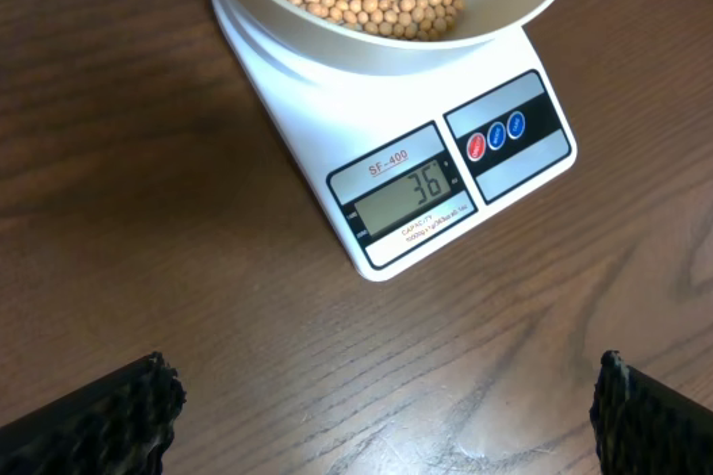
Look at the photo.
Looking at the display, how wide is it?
18 mm
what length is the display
49 mm
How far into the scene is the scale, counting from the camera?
232 mm
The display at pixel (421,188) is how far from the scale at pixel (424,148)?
22 mm
